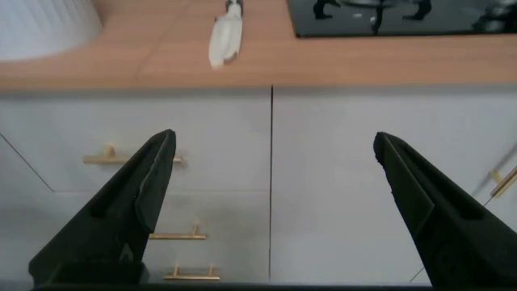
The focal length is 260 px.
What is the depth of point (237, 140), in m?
0.39
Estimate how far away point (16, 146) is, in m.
0.40
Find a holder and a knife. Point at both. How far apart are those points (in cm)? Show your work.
Holder: at (44, 29), depth ≈ 32.5 cm
Knife: at (226, 35), depth ≈ 33.5 cm
Difference across the image ≈ 22.5 cm
Depth difference = 33.5 − 32.5 = 1.0 cm
Straight-line distance = √(difference across the image² + depth difference²) = √(22.5² + 1.0²) = 22.5 cm
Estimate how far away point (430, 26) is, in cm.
38.4
